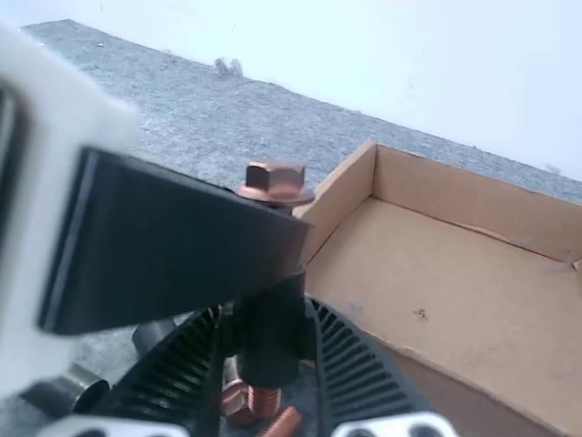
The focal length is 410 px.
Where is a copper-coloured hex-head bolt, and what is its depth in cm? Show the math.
Location: (274, 184)
Edges: (275, 160), (275, 207)
Apparent size = 207 − 160 = 47 px
True size ≈ 1.3 cm
Distance = focal length × true size ÷ apparent size = 410 × 1.3 ÷ 47 = 11.3 cm
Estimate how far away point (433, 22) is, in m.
0.466
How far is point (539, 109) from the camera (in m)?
0.452
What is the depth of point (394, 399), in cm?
8.8
